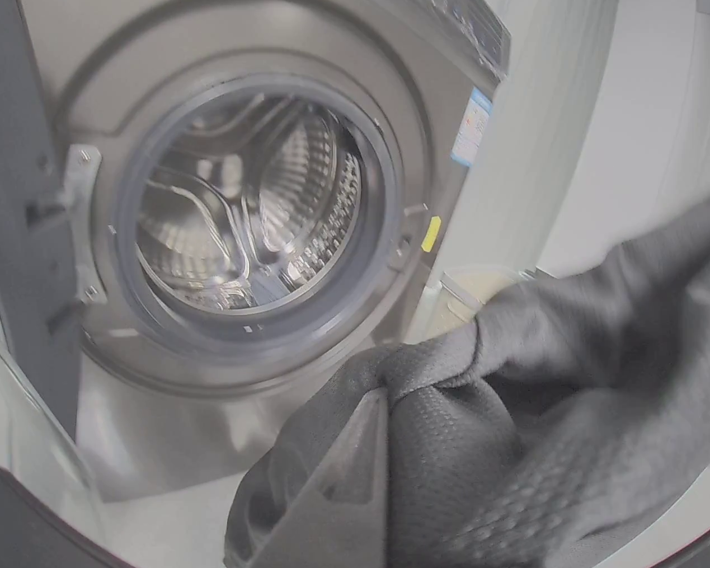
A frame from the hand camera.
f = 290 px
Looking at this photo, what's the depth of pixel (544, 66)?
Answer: 1082 mm
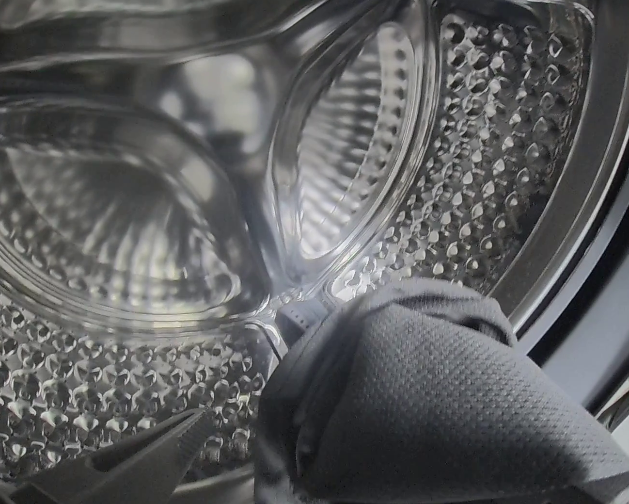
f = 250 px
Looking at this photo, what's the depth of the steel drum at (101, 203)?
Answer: 165 mm
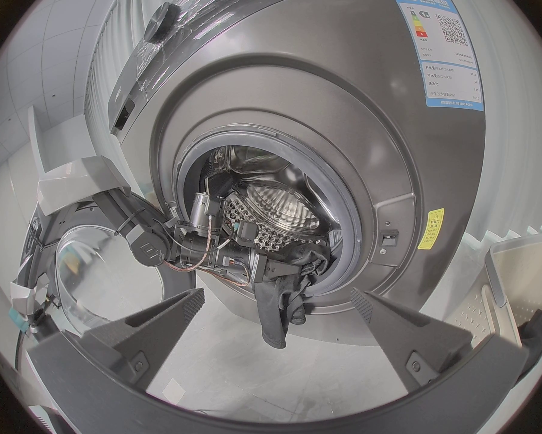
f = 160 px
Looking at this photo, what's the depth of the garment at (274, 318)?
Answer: 279 mm
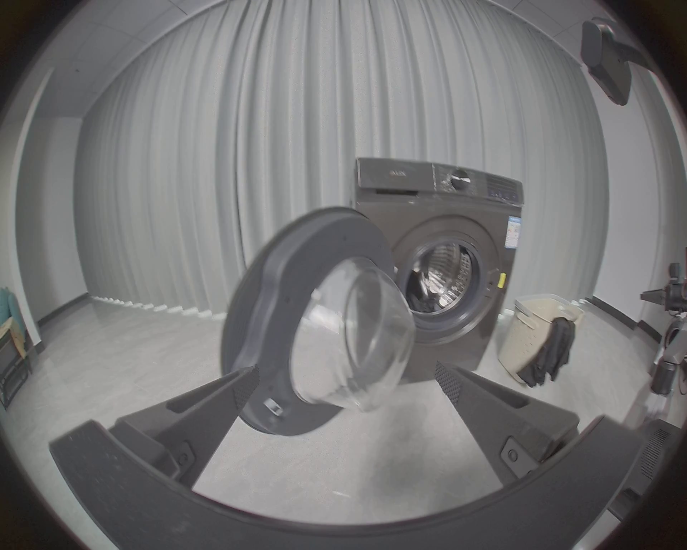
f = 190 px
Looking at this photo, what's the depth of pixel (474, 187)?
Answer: 449 mm
